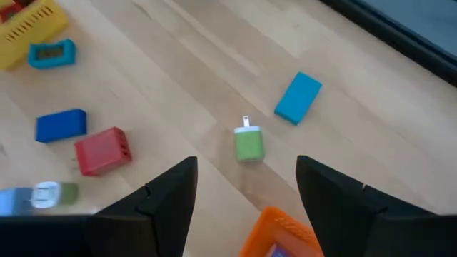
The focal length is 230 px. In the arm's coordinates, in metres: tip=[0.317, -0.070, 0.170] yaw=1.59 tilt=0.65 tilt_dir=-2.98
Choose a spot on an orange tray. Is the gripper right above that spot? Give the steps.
Orange tray: at (276, 229)
Going straight down, the gripper lands at: (252, 184)
Gap right in the picture ≈ 0.026 m
Gap up in the picture ≈ -0.050 m
Picture right, in the arm's axes = (cos(yaw), sin(yaw)) = (cos(1.59), sin(1.59)) = (-0.019, 1.000)
Picture up, in the arm's axes = (-sin(yaw), cos(yaw)) = (-1.000, -0.019)
Move = gap right × picture right + gap up × picture up = 0.026 × (-0.019, 1.000) + (-0.050) × (-1.000, -0.019) = (0.050, 0.027) m
Goal = tip + move = (0.317, -0.070) + (0.050, 0.027) = (0.367, -0.043) m
Distance to move = √(0.050² + 0.027²) = 0.057 m
Lined up (within 0.02 m)? 0.057 ≥ 0.02, so no
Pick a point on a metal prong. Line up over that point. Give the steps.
Metal prong: at (245, 117)
Going straight down, the gripper lands at: (252, 184)
Gap right in the picture ≈ -0.006 m
Gap up in the picture ≈ 0.086 m
Picture right, in the arm's axes = (cos(yaw), sin(yaw)) = (cos(1.59), sin(1.59)) = (-0.019, 1.000)
Picture up, in the arm's axes = (-sin(yaw), cos(yaw)) = (-1.000, -0.019)
Move = gap right × picture right + gap up × picture up = -0.006 × (-0.019, 1.000) + 0.086 × (-1.000, -0.019) = (-0.086, -0.008) m
Goal = tip + move = (0.317, -0.070) + (-0.086, -0.008) = (0.231, -0.078) m
Distance to move = √((-0.086)² + (-0.008)²) = 0.086 m
Lined up before the move (within 0.02 m)? 0.086 ≥ 0.02, so no
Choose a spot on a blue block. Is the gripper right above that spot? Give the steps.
Blue block: at (297, 99)
Going straight down, the gripper lands at: (252, 184)
Gap right in the picture ≈ 0.060 m
Gap up in the picture ≈ 0.104 m
Picture right, in the arm's axes = (cos(yaw), sin(yaw)) = (cos(1.59), sin(1.59)) = (-0.019, 1.000)
Picture up, in the arm's axes = (-sin(yaw), cos(yaw)) = (-1.000, -0.019)
Move = gap right × picture right + gap up × picture up = 0.060 × (-0.019, 1.000) + 0.104 × (-1.000, -0.019) = (-0.105, 0.058) m
Goal = tip + move = (0.317, -0.070) + (-0.105, 0.058) = (0.212, -0.012) m
Distance to move = √((-0.105)² + 0.058²) = 0.120 m
Lined up (within 0.02 m)? 0.120 ≥ 0.02, so no
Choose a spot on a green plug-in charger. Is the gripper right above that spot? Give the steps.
Green plug-in charger: at (248, 133)
Going straight down, the gripper lands at: (252, 184)
Gap right in the picture ≈ -0.003 m
Gap up in the picture ≈ 0.056 m
Picture right, in the arm's axes = (cos(yaw), sin(yaw)) = (cos(1.59), sin(1.59)) = (-0.019, 1.000)
Picture up, in the arm's axes = (-sin(yaw), cos(yaw)) = (-1.000, -0.019)
Move = gap right × picture right + gap up × picture up = -0.003 × (-0.019, 1.000) + 0.056 × (-1.000, -0.019) = (-0.056, -0.004) m
Goal = tip + move = (0.317, -0.070) + (-0.056, -0.004) = (0.261, -0.074) m
Distance to move = √((-0.056)² + (-0.004)²) = 0.056 m
Lined up (within 0.02 m)? 0.056 ≥ 0.02, so no
